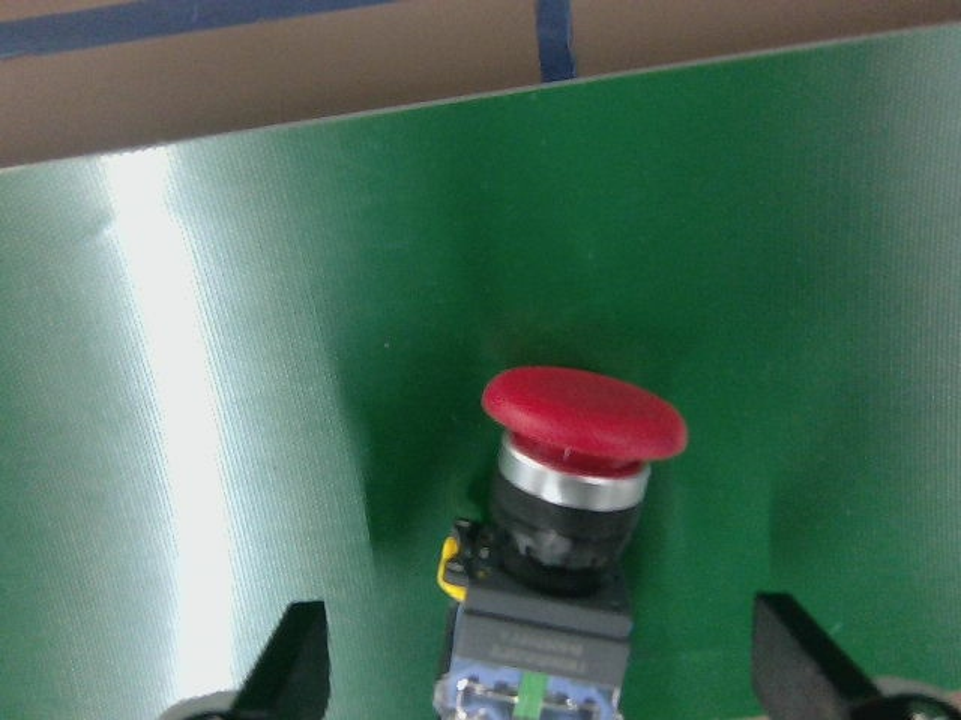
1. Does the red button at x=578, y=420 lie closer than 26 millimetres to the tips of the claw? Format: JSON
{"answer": false}
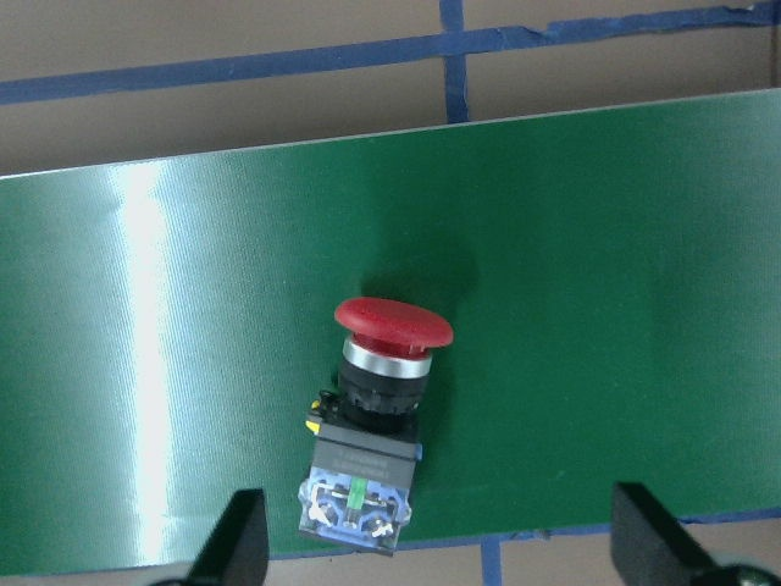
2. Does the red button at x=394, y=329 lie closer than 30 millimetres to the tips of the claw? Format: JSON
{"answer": false}
